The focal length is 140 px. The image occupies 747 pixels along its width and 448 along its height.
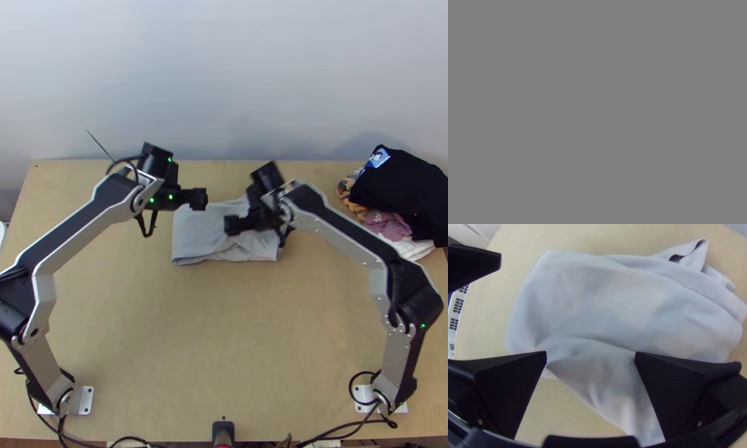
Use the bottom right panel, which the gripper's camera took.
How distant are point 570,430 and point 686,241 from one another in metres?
0.36

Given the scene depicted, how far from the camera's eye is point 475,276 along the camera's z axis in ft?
0.22

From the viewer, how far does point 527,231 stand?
11.15 inches

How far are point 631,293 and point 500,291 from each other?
325 millimetres

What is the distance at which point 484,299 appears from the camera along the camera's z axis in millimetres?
313

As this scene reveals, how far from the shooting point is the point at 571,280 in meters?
0.14

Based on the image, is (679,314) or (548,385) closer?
(679,314)

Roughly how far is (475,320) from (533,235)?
310 mm

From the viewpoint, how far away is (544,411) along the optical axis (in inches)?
8.35

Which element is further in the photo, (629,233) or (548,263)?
(629,233)

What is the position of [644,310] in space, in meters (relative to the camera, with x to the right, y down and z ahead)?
(0.041, -0.021, 0.116)

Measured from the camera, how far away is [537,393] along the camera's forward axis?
21.9 centimetres

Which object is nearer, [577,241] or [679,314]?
[679,314]

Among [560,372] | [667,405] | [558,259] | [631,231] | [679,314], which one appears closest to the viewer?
[667,405]

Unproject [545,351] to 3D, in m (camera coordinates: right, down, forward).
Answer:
(-0.039, 0.013, 0.103)

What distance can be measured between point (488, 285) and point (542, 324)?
1.117ft

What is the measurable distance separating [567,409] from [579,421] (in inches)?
1.02

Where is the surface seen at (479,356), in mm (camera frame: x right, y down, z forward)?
(-327, 70, 297)

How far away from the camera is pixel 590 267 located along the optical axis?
5.17 inches

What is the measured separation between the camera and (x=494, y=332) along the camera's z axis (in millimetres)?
275

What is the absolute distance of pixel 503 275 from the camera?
288 millimetres

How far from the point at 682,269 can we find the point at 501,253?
473mm

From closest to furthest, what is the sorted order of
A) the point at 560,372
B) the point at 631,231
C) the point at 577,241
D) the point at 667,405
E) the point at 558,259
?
1. the point at 667,405
2. the point at 560,372
3. the point at 558,259
4. the point at 631,231
5. the point at 577,241
